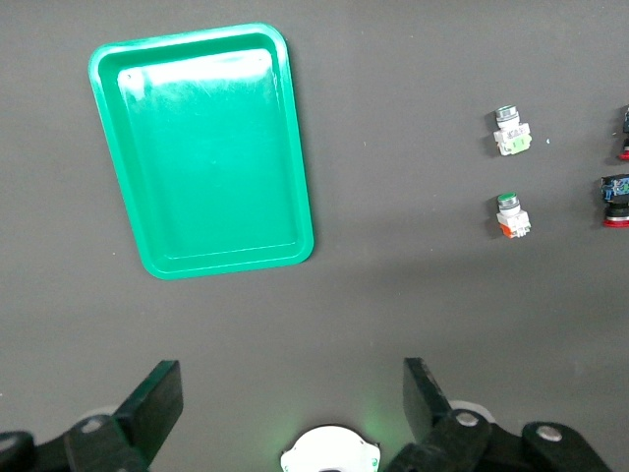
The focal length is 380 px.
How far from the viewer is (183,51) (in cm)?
50.7

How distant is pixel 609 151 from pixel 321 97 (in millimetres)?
429

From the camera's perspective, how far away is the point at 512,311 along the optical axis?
0.631 meters

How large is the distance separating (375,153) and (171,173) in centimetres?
30.2

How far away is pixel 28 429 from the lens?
70.3cm

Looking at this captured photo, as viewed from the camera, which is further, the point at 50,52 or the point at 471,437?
the point at 50,52

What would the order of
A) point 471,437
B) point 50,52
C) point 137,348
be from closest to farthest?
point 471,437 → point 50,52 → point 137,348

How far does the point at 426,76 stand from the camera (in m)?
0.522

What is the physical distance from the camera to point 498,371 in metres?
0.667

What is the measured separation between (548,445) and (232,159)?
525 millimetres

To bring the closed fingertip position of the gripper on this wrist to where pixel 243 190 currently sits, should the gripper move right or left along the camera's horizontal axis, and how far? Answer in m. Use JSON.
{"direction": "left", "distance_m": 0.101}

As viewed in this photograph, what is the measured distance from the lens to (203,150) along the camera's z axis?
1.810 feet

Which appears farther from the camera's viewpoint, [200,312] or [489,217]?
[200,312]

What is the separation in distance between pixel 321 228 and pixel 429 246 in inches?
6.77

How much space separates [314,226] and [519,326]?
0.388m

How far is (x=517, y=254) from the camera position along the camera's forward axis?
601 millimetres

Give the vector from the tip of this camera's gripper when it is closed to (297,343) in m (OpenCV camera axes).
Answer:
(-0.024, 0.114, 0.484)

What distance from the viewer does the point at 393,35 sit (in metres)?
0.507

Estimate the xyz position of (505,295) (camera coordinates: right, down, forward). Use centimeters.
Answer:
(30.9, 9.1, 62.2)

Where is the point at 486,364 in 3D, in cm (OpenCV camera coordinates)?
(29.7, 21.7, 66.2)

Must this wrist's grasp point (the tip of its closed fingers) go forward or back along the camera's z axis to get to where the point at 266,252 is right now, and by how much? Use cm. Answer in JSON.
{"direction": "forward", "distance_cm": 42.4}

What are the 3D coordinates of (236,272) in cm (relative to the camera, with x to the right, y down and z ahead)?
(-13.0, 5.2, 60.9)

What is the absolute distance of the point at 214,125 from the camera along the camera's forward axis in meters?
0.541

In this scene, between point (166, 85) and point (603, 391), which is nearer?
point (166, 85)

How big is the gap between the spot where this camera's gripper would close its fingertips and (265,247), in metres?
0.439

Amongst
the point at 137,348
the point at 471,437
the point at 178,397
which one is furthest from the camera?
the point at 137,348

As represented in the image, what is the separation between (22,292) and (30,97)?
31.0 cm
